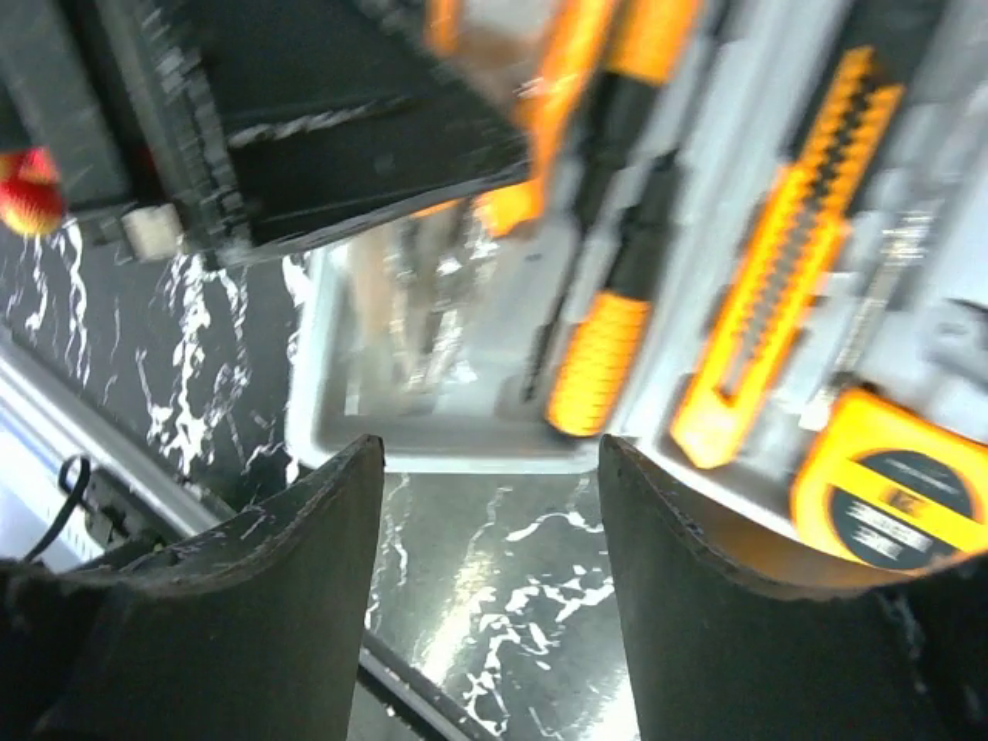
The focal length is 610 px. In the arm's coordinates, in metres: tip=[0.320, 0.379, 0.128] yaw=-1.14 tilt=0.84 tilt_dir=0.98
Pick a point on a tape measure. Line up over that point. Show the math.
Tape measure: at (889, 490)
Spot straight below the gripper: (607, 395)
Error right in the image ≈ 0.089 m
Error up in the image ≈ -0.023 m
Image right, in the arm's axes = (cos(yaw), sin(yaw)) = (cos(-1.14), sin(-1.14)) = (0.418, -0.909)
Image up, in the arm's axes = (-sin(yaw), cos(yaw)) = (0.909, 0.418)
Move = error right × image right + error up × image up = 0.089 × (0.418, -0.909) + (-0.023) × (0.909, 0.418) = (0.016, -0.091) m
New position = tip + move = (0.320, 0.379) + (0.016, -0.091) = (0.336, 0.288) m
Distance to move = √(0.016² + (-0.091)²) = 0.092 m
Lined up to begin with (within 0.02 m)? 0.092 ≥ 0.02, so no
